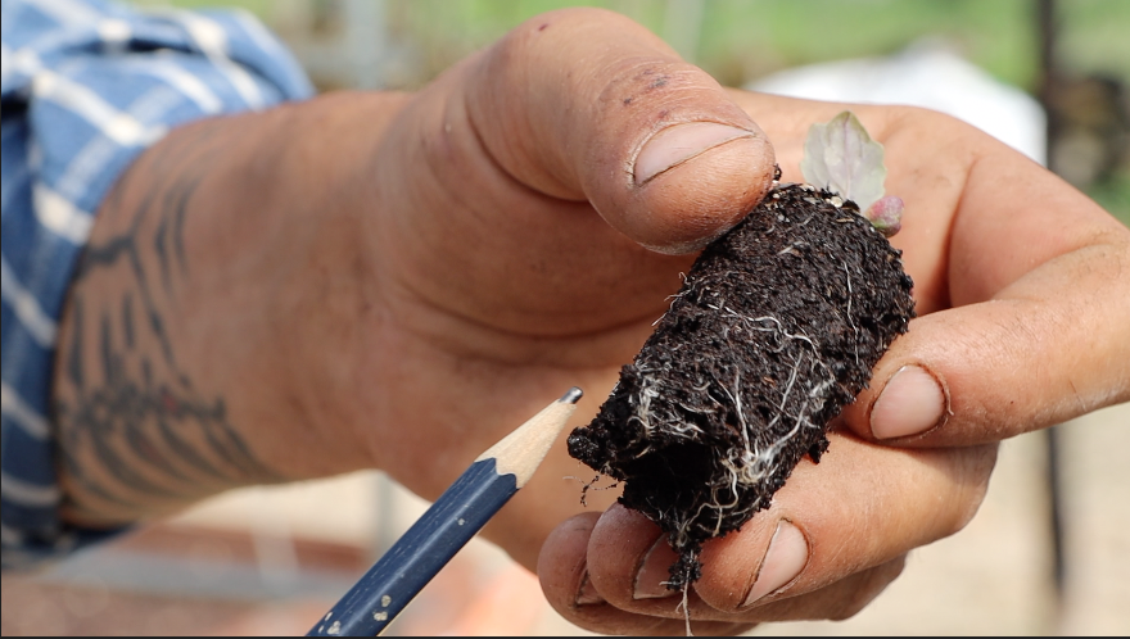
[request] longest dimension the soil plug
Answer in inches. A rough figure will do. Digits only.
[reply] 2
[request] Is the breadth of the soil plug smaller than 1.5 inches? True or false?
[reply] true
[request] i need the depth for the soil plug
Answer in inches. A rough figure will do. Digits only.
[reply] 7
